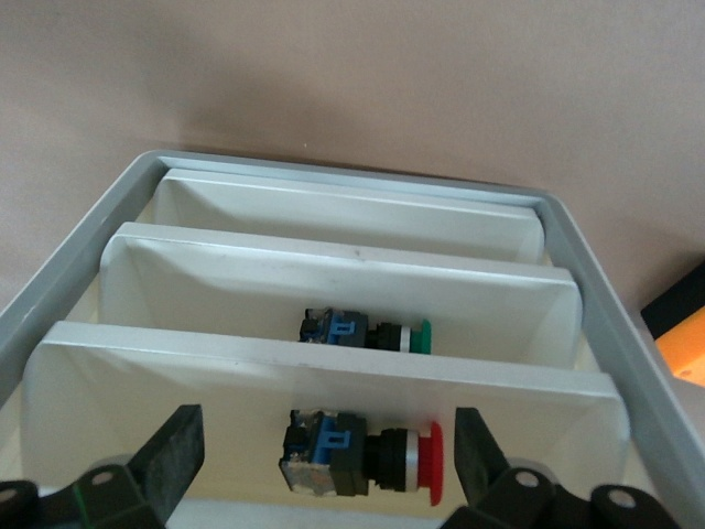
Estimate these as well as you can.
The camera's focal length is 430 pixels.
[request] From where the camera sits, does the spot at (332, 369) lie nearer than pixel (326, 320)? Answer yes or no.
[reply] yes
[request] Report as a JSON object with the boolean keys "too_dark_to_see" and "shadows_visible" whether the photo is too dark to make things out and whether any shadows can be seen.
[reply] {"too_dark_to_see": false, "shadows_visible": true}
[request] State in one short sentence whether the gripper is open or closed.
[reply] The gripper is open, with its two black fingers apart.
[request] Pixel (640, 58) and pixel (53, 98): which one is nearer to the camera?
[reply] pixel (640, 58)
[request] camera to pixel (201, 105) distance pls
In inches, please.
[reply] 10.8
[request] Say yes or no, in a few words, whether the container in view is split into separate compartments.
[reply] Yes, it has several compartments.
